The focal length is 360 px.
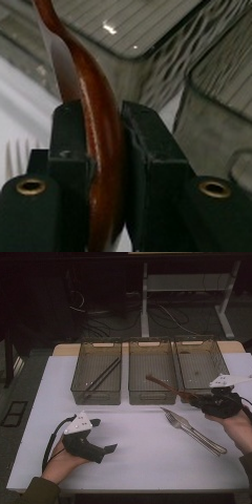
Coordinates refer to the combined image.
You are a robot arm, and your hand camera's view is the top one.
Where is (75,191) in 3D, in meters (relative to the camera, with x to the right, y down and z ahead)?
(-0.010, 0.013, 0.073)

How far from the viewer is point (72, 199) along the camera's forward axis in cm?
7.3

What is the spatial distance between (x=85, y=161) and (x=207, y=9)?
150mm

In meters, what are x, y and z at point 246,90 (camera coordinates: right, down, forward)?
(0.078, -0.024, 0.253)

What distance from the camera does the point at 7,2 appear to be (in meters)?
0.19

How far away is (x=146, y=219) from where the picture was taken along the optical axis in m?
0.07

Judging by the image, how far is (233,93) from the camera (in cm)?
25.2

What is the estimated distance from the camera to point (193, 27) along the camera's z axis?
194 mm

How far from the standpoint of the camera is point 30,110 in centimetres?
23.2

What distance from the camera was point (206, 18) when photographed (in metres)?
0.20

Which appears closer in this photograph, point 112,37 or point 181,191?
point 181,191

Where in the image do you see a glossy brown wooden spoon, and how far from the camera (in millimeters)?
(93, 103), 86 millimeters

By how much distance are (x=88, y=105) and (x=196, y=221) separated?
0.04 m

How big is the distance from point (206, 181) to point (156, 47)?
0.11 m

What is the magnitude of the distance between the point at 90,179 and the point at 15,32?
0.574 ft

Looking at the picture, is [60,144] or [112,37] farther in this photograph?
[112,37]

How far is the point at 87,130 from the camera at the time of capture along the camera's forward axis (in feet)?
0.28
